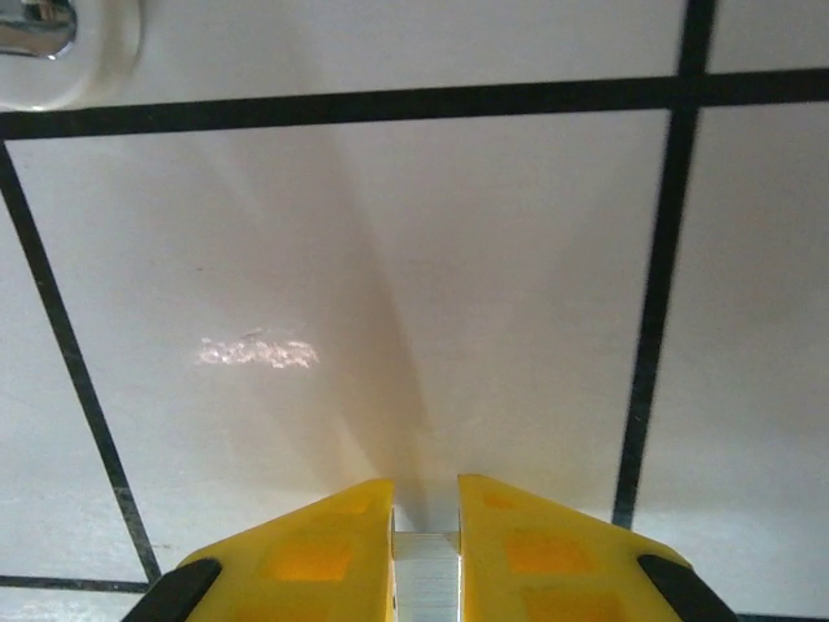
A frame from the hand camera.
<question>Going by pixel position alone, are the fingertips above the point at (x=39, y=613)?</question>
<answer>yes</answer>
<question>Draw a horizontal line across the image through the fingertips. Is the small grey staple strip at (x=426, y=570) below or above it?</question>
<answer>below</answer>
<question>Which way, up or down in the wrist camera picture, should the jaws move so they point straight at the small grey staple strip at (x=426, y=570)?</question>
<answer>down</answer>
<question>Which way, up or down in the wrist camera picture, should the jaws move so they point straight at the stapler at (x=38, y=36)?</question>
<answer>up</answer>
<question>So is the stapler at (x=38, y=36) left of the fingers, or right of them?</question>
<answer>left</answer>
